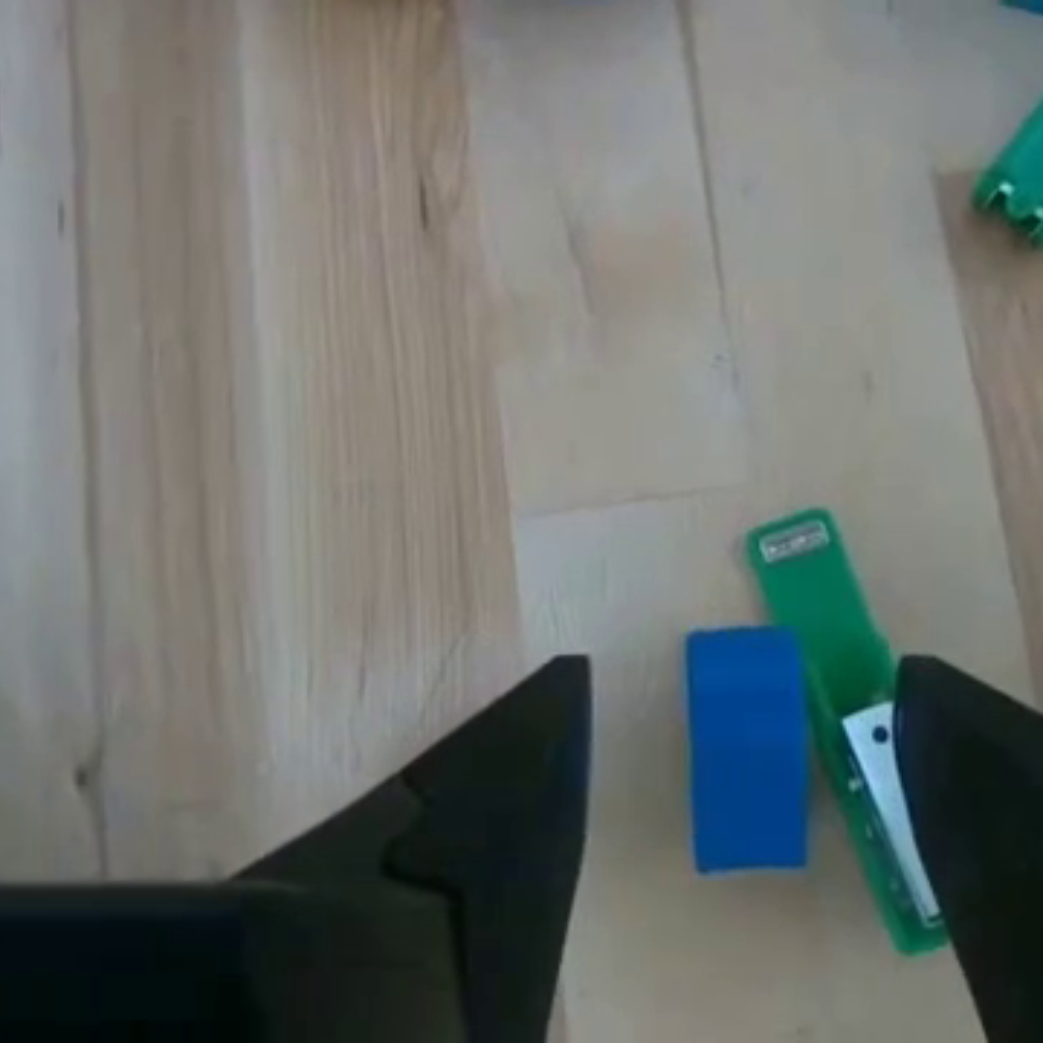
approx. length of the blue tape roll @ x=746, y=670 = 3.6 cm.
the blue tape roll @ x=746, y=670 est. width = 1.8 cm.
